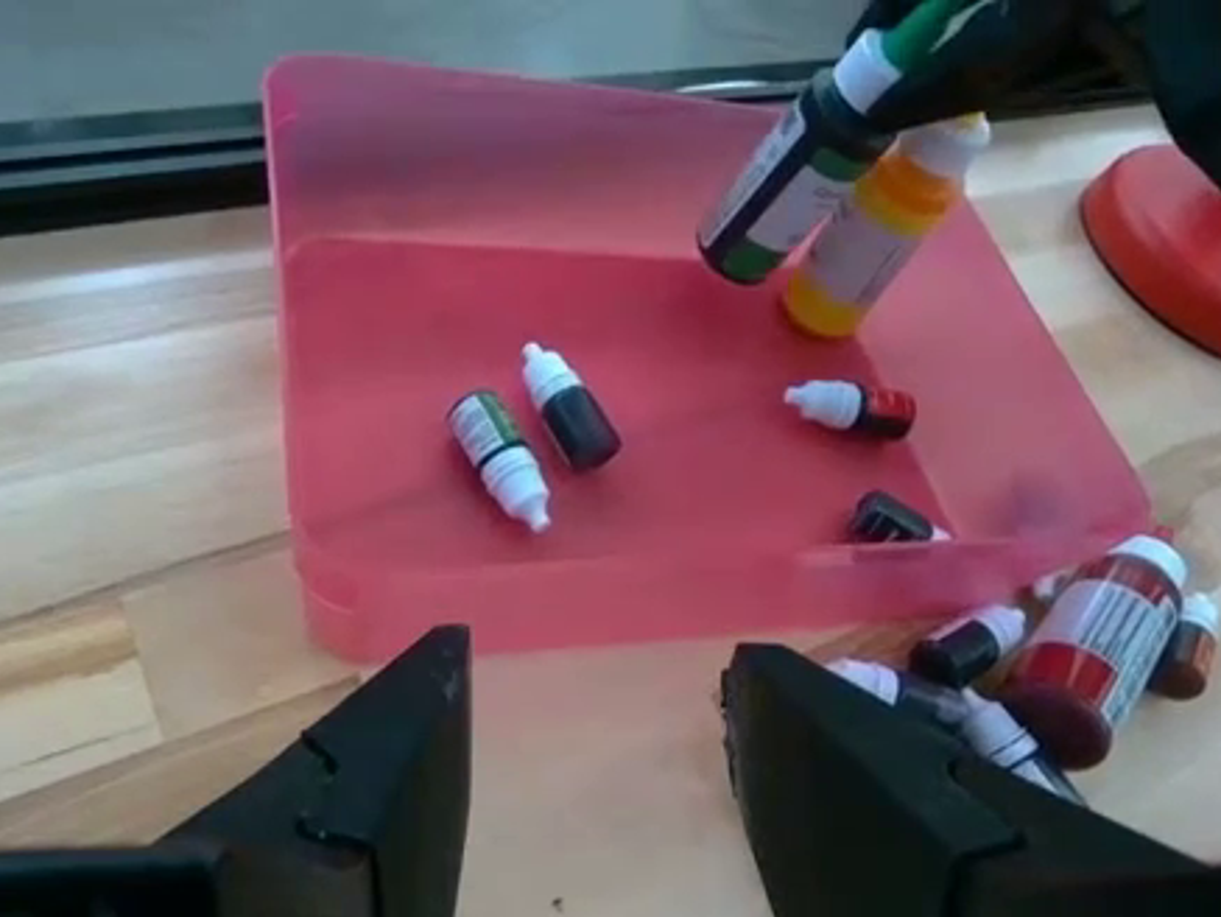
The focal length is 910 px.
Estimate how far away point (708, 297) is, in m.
0.369
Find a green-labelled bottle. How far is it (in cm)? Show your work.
Position in the image: (498, 457)
Edge pixels: (466, 399), (544, 528)
Span in pixels = sqrt((544 - 466)**2 + (528 - 399)**2) = 151 px
True span ~ 4.8 cm
Distance from the camera = focal length * true span / span in pixels = 910 * 4.8 / 151 = 28.9 cm
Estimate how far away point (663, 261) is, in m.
0.373
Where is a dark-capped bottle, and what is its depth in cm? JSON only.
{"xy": [895, 518], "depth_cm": 30.9}
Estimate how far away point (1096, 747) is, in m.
0.270
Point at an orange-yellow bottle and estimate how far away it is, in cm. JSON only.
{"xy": [875, 230], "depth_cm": 32.5}
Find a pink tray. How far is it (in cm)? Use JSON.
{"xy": [381, 364], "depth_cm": 30.9}
